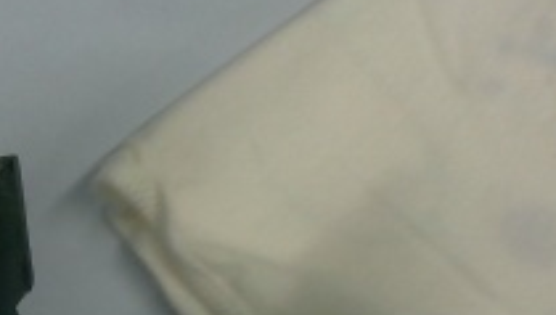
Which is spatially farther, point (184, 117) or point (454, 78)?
point (454, 78)

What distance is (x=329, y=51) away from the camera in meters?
0.182

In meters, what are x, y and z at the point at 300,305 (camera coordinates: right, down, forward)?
(0.005, 0.037, 0.142)

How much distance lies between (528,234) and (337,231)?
5.7cm

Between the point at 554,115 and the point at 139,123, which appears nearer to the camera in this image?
the point at 139,123

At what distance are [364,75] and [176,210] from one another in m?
0.074

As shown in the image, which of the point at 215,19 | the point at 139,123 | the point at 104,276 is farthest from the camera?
the point at 215,19

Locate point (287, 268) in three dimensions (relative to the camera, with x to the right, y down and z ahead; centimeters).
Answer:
(0.2, 2.8, 14.5)

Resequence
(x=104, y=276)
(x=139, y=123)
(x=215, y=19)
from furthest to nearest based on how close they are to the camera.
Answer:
(x=215, y=19) → (x=139, y=123) → (x=104, y=276)

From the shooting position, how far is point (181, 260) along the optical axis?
0.140 metres

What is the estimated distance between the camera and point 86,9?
16.9 cm

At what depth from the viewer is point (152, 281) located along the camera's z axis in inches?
5.37

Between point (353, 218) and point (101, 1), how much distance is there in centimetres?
9.8

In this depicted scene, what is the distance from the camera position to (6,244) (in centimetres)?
8.0

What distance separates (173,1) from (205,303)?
0.309ft

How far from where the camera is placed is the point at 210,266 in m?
0.141

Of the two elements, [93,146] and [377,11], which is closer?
[93,146]

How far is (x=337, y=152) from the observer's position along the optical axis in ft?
0.542

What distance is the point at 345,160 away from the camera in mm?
164

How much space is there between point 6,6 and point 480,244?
0.495ft

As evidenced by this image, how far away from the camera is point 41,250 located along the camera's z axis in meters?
0.134

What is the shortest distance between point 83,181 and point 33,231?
0.057 feet

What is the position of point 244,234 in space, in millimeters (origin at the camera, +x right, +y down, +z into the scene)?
(-9, 20, 147)
